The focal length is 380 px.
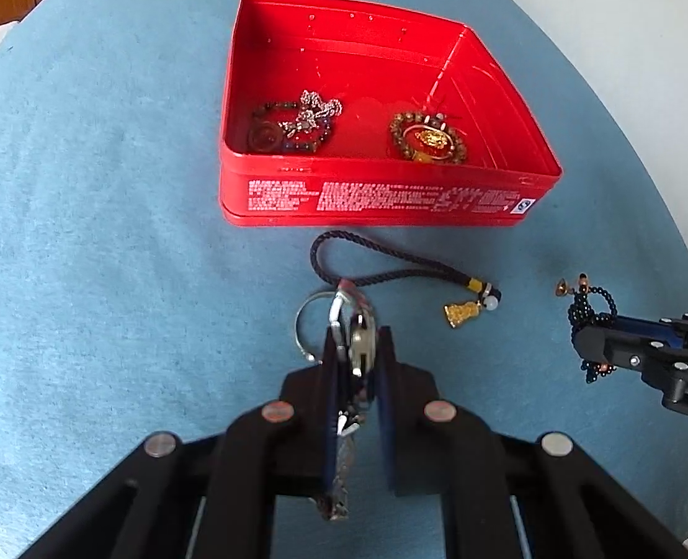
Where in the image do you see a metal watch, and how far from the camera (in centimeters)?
(359, 346), 10.4 centimeters

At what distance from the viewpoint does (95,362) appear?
7.15 inches

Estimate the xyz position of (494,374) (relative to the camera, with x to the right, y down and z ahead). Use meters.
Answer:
(0.100, 0.065, 0.238)

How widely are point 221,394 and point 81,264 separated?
12.3 cm

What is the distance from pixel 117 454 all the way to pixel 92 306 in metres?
0.088

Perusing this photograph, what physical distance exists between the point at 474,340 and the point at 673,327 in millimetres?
134

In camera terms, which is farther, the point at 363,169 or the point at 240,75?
the point at 240,75

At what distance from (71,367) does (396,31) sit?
1.360ft

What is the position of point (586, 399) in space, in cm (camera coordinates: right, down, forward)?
(18.7, 9.8, 24.4)

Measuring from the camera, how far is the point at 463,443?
2.76 inches

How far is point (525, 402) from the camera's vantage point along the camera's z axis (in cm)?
23.2

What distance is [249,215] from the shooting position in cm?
23.5

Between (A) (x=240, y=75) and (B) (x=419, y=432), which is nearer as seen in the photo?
(B) (x=419, y=432)

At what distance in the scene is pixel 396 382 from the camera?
0.092 meters

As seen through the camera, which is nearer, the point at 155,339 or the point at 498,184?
the point at 155,339

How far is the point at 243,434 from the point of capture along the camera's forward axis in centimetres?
7.3

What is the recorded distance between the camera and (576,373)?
25.2cm

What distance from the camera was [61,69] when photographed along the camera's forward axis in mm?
267
